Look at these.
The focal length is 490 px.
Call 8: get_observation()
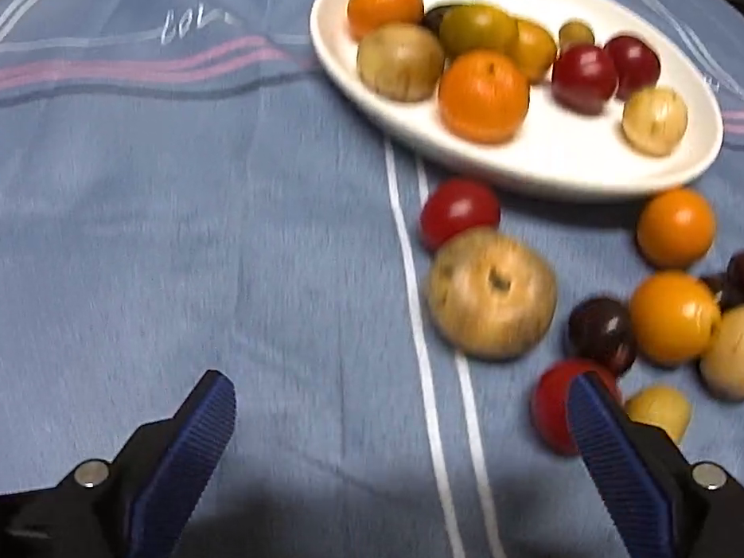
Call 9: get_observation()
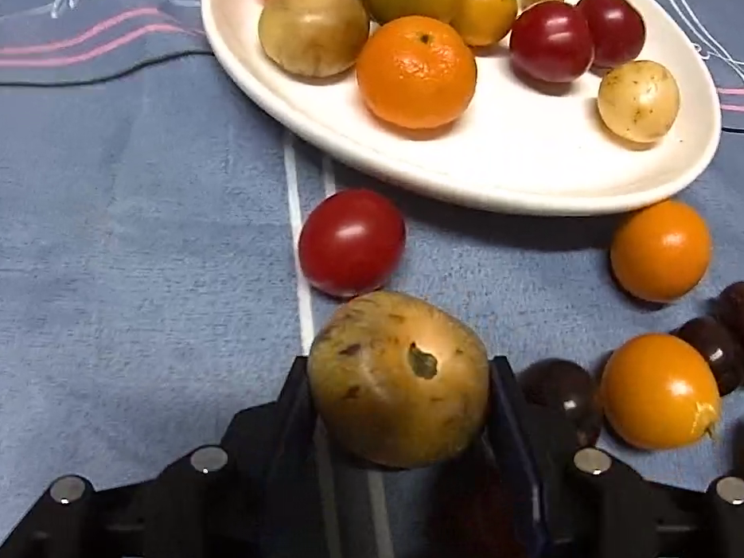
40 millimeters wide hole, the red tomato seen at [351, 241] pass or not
yes
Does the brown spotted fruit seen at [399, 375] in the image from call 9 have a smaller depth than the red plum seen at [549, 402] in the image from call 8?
yes
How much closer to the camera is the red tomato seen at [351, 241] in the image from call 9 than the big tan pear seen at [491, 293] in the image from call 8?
23 millimeters
